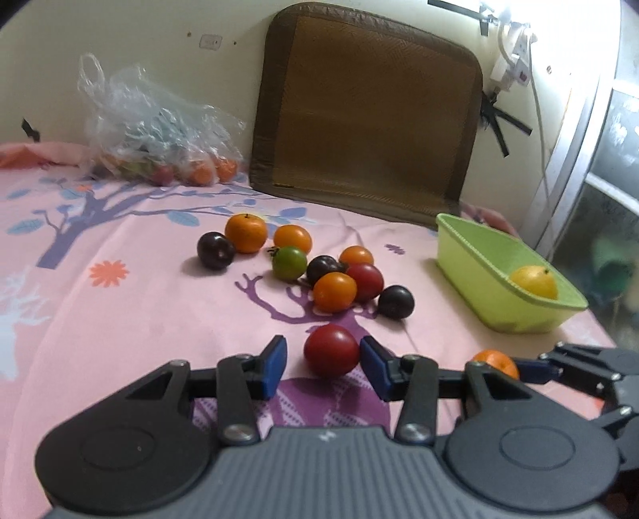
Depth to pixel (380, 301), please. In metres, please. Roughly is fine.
About 0.22m
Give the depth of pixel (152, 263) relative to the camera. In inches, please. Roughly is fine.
About 8in
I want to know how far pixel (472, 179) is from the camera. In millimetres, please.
About 534mm
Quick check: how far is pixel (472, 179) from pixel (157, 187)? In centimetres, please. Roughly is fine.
About 56cm
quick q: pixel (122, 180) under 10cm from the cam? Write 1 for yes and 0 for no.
0
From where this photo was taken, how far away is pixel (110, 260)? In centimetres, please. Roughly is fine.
About 19cm
